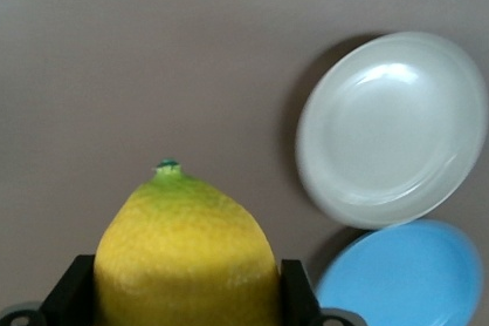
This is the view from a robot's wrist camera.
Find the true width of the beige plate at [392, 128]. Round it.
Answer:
21 cm, roughly.
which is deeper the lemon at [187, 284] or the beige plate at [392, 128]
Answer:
The beige plate is deeper.
